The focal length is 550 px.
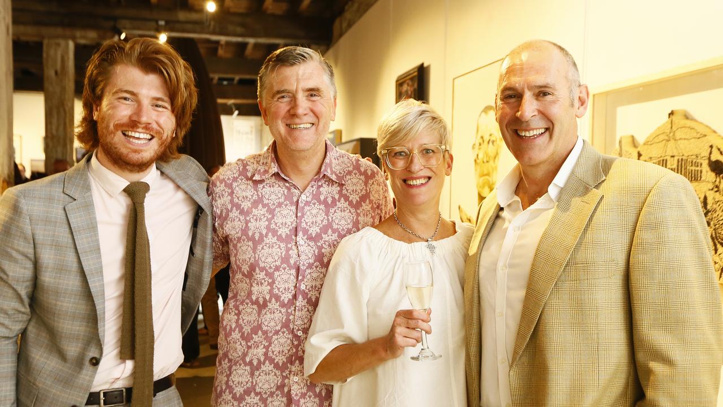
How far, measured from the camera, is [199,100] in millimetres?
4500

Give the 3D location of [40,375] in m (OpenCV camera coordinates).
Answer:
(-0.94, 0.51, 1.62)

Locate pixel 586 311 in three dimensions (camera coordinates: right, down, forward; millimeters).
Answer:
(566, 271, 1386)

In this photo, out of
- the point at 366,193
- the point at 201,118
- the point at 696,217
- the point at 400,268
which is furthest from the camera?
the point at 201,118

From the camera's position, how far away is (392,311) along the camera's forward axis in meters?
1.72

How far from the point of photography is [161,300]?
1805 mm

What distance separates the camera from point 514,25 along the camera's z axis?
313 centimetres

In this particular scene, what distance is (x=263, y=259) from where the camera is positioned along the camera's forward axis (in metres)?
2.02

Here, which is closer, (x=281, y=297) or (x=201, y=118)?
(x=281, y=297)

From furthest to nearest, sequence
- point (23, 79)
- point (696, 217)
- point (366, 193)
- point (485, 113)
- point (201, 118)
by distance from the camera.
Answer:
point (23, 79)
point (201, 118)
point (485, 113)
point (366, 193)
point (696, 217)

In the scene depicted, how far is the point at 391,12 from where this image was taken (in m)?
5.33

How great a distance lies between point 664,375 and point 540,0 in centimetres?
218

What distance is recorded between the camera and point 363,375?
5.78 ft

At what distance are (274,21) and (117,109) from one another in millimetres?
6442

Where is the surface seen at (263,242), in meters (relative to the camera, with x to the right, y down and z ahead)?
(-0.36, 0.14, 2.03)

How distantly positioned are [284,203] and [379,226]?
0.39 meters

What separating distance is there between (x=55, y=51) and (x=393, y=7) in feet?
16.9

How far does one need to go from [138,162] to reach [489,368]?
127 centimetres

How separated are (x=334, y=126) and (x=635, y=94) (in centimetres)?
611

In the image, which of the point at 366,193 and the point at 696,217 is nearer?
the point at 696,217

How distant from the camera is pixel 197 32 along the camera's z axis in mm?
7691

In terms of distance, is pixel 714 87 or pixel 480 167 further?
pixel 480 167

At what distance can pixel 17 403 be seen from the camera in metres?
1.66
